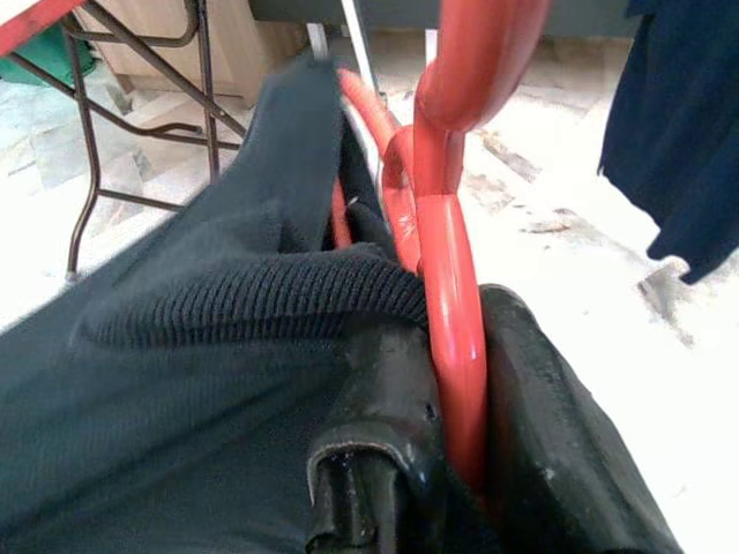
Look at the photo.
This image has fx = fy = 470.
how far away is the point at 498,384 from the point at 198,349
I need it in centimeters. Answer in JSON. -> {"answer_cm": 5.4}
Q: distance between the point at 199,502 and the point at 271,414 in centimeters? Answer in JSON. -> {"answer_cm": 2.5}
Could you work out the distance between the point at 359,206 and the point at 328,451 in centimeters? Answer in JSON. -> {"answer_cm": 7.7}
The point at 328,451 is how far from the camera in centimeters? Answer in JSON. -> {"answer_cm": 5.8}
